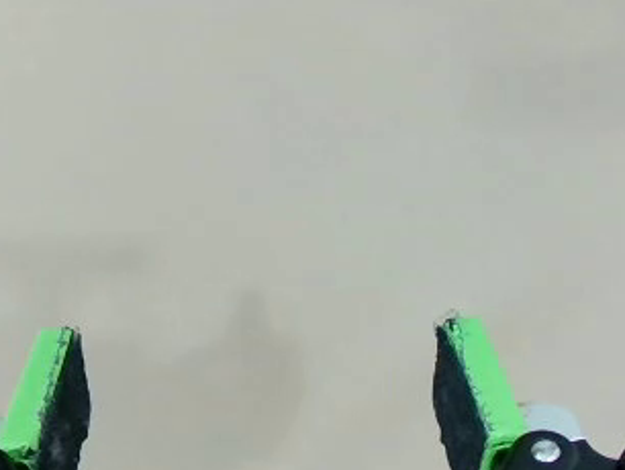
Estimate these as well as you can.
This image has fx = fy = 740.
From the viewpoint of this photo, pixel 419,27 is 0.332 m away.
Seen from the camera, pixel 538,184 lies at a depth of 0.340 m.
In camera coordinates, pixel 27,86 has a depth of 0.314 m.
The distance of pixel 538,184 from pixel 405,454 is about 0.140 m.
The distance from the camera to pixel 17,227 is 0.315 m.
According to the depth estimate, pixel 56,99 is 0.315 m from the camera.
